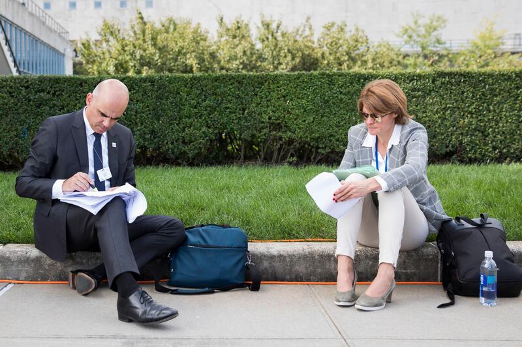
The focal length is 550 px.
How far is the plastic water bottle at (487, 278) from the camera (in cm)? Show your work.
Endpoints: (488, 250), (488, 306)
Physical size ≈ 36.1 cm
Size in pixels = 306 - 250 = 56 px
Distance from the camera = focal length * physical size / size in pixels = 550 * 36.1 / 56 = 354.6 cm
